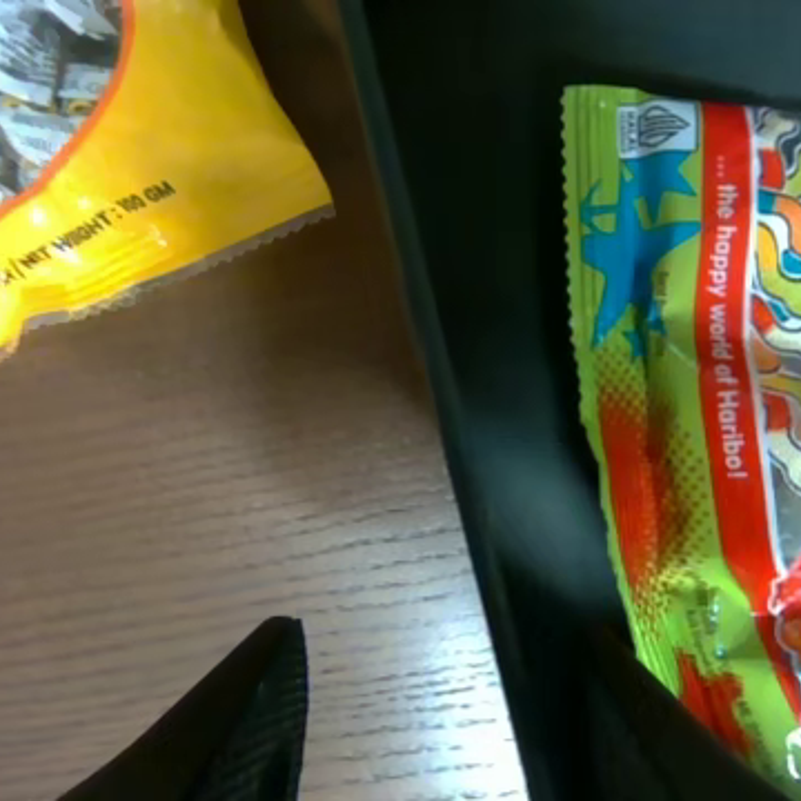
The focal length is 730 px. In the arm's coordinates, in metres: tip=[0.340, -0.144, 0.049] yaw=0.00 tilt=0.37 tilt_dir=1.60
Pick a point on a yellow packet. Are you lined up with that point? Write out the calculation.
Yellow packet: pixel (23, 154)
Where the gripper would land: (422, 535)
Gap right in the picture ≈ -0.066 m
Gap up in the picture ≈ 0.072 m
Picture right, in the arm's axes = (cos(yaw), sin(yaw)) = (cos(0.00), sin(0.00)) = (1.000, 0.000)
Picture up, in the arm's axes = (-sin(yaw), cos(yaw)) = (0.000, 1.000)
Move = gap right × picture right + gap up × picture up = -0.066 × (1.000, 0.000) + 0.072 × (0.000, 1.000) = (-0.066, 0.072) m
Target = tip + move = (0.340, -0.144) + (-0.066, 0.072) = (0.274, -0.072) m
Length of the move = √((-0.066)² + 0.072²) = 0.098 m
Lined up (within 0.02 m)? 0.098 ≥ 0.02, so no
